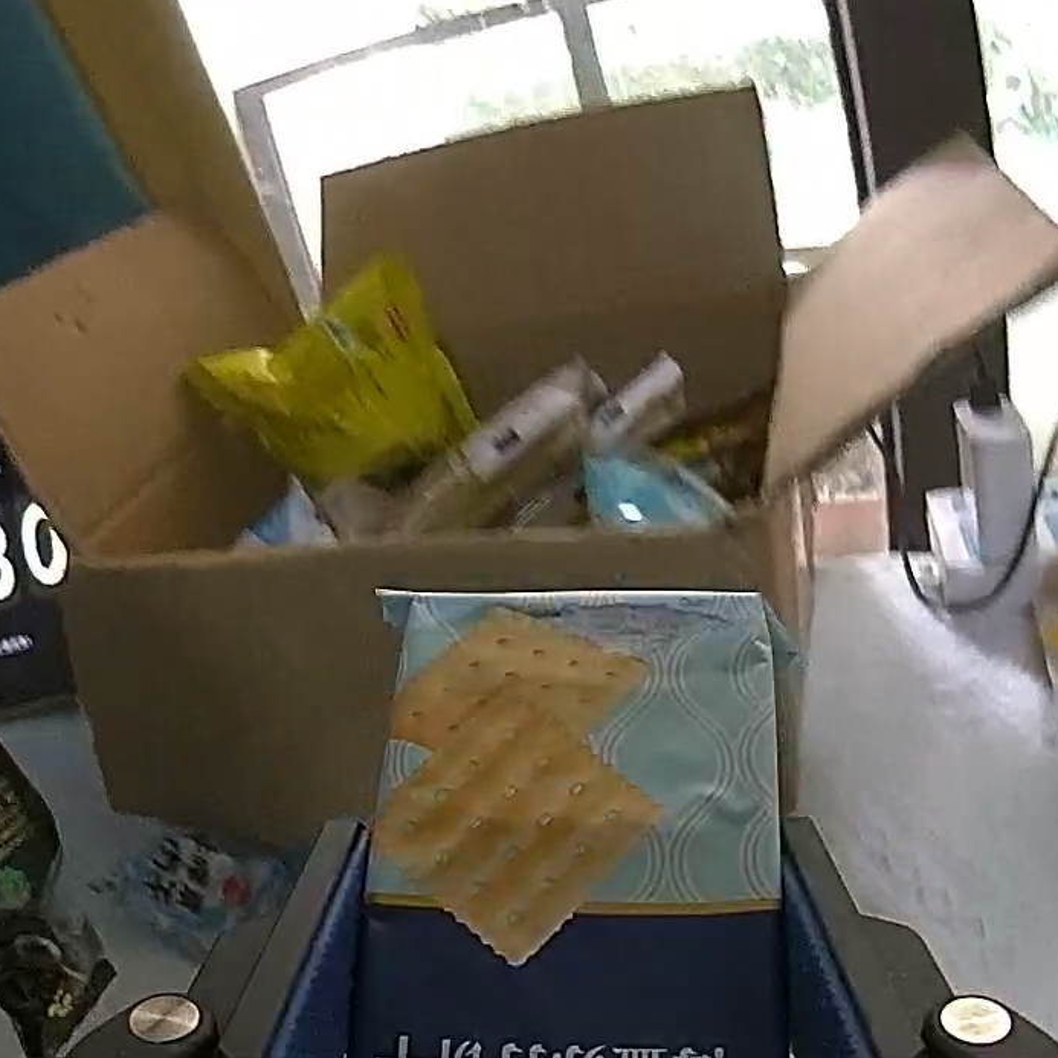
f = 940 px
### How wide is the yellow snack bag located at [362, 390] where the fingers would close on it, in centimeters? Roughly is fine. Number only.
10

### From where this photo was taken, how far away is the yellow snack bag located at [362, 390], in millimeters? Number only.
423

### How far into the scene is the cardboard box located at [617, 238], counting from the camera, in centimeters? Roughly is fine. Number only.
47

